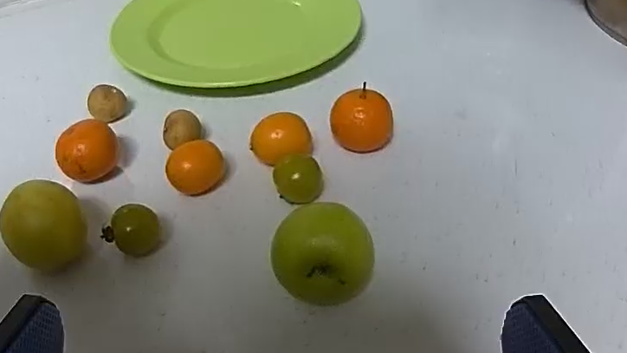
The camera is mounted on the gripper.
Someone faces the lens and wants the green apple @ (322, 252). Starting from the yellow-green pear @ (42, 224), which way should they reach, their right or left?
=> Left.
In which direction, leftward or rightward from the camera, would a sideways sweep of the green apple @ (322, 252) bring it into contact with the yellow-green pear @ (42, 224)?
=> Leftward.
